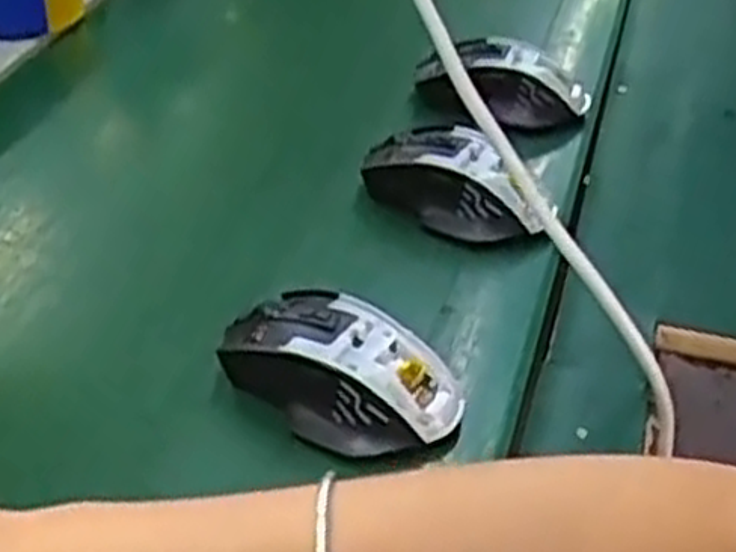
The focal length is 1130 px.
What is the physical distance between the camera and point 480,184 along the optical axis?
0.63 m

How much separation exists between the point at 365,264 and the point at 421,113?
0.20 meters

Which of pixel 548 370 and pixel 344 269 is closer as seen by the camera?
pixel 548 370

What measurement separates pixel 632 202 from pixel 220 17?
0.78 m

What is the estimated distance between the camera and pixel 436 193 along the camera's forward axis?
2.103ft

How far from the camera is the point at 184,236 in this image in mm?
712

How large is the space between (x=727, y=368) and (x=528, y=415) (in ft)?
0.40

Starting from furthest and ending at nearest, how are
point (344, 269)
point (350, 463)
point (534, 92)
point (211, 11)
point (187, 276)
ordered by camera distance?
point (211, 11), point (534, 92), point (187, 276), point (344, 269), point (350, 463)

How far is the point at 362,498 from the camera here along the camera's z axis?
359 millimetres

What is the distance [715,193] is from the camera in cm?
62.1

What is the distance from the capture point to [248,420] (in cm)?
52.8

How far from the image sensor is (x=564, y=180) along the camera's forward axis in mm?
722

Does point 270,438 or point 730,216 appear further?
point 730,216

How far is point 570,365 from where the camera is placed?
532mm

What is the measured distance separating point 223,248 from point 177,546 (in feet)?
1.08

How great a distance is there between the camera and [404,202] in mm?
654

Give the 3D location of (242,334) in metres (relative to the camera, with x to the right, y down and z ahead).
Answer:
(-0.058, 0.027, 0.525)

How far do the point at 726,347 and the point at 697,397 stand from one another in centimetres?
4.2

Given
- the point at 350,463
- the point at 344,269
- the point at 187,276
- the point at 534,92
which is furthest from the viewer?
the point at 534,92

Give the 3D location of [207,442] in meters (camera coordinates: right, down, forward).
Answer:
(-0.077, 0.080, 0.545)

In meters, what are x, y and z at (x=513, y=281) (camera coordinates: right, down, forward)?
(0.079, 0.003, 0.606)

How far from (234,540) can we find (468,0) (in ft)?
3.11
